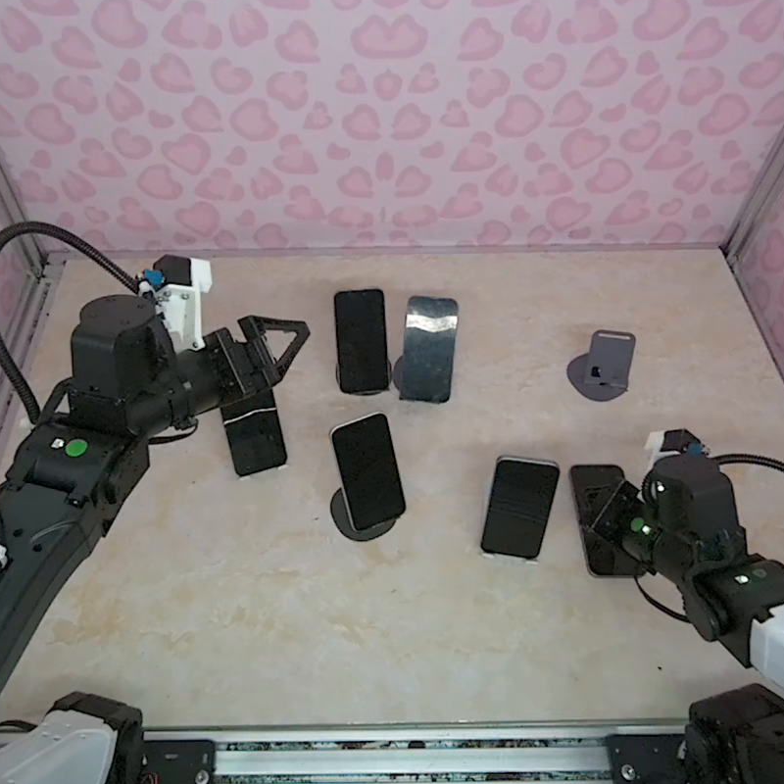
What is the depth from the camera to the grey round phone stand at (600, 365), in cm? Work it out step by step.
Opposite edges: (595, 402), (604, 328)
True size: about 10.8 cm
Size in the image = sqrt((604 - 595)^2 + (402 - 328)^2) = 75 px
Focal length: about 730 px
Depth = focal length * true size / size in the image = 730 * 10.8 / 75 = 105.1 cm
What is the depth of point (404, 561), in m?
0.90
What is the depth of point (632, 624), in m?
0.85
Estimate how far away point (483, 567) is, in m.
0.89
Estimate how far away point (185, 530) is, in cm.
92.4
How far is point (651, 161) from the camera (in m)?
1.14
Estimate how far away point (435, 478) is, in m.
0.97
